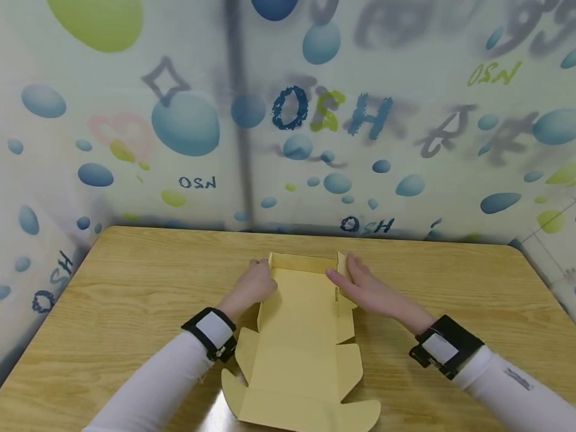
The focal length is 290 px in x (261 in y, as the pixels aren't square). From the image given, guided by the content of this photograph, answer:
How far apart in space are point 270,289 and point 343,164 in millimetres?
305

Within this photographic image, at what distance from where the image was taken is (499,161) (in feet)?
1.85

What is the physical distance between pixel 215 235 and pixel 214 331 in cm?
32.0

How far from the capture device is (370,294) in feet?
1.47

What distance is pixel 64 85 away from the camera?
0.43m

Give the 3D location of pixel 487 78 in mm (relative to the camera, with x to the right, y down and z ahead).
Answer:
(303, -233, 461)

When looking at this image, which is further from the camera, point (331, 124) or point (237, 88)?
point (331, 124)

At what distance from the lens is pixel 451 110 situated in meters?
0.49

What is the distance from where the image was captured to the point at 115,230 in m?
0.68

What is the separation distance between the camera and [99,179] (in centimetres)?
59.2

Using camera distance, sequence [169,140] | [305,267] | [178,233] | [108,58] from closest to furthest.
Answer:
[108,58] → [169,140] → [305,267] → [178,233]

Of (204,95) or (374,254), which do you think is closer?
(204,95)

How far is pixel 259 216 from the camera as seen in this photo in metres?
0.69

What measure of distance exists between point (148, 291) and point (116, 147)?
1.069 ft

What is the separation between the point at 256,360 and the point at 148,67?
536 mm

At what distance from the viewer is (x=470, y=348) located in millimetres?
383

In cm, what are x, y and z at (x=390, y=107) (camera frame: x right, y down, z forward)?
(16.1, -19.1, 46.7)

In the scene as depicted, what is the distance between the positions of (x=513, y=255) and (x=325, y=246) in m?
0.43

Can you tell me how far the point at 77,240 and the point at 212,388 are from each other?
44.7 cm

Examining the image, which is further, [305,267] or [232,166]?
[305,267]

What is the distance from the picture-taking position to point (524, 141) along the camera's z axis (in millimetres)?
532

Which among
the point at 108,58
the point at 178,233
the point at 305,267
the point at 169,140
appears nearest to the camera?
the point at 108,58

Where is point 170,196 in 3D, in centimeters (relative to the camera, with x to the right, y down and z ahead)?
(-26.6, -5.0, 63.1)
